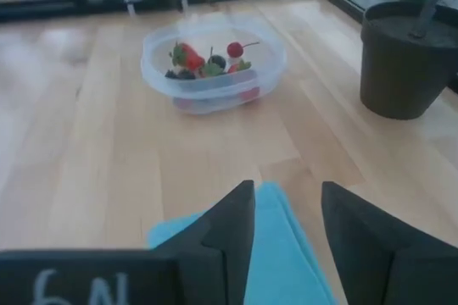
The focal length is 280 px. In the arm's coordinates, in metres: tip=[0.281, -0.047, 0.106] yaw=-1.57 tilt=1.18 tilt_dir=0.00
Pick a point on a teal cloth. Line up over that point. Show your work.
Teal cloth: pixel (287, 282)
Going straight down, the gripper lands at: (284, 290)
Gap right in the picture ~ 0.002 m
Gap up in the picture ~ 0.005 m
Picture right, in the arm's axes = (cos(yaw), sin(yaw)) = (cos(-1.57), sin(-1.57)) = (0.001, -1.000)
Picture up, in the arm's axes = (-sin(yaw), cos(yaw)) = (1.000, 0.001)
Move = gap right * picture right + gap up * picture up = 0.002 * (0.001, -1.000) + 0.005 * (1.000, 0.001) = (0.005, -0.002) m
New position = tip + move = (0.281, -0.047) + (0.005, -0.002) = (0.286, -0.049) m
Length of the move = sqrt(0.005**2 + (-0.002)**2) = 0.005 m
Already lined up (within 0.02 m)? 0.005 < 0.02, so yes
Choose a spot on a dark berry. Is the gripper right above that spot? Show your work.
Dark berry: pixel (217, 59)
Going straight down, the gripper lands at: (284, 290)
Gap right in the picture ~ -0.077 m
Gap up in the picture ~ 0.288 m
Picture right, in the arm's axes = (cos(yaw), sin(yaw)) = (cos(-1.57), sin(-1.57)) = (0.001, -1.000)
Picture up, in the arm's axes = (-sin(yaw), cos(yaw)) = (1.000, 0.001)
Move = gap right * picture right + gap up * picture up = -0.077 * (0.001, -1.000) + 0.288 * (1.000, 0.001) = (0.288, 0.077) m
New position = tip + move = (0.281, -0.047) + (0.288, 0.077) = (0.569, 0.030) m
Length of the move = sqrt(0.288**2 + 0.077**2) = 0.298 m
Lined up (within 0.02 m)? 0.298 >= 0.02, so no
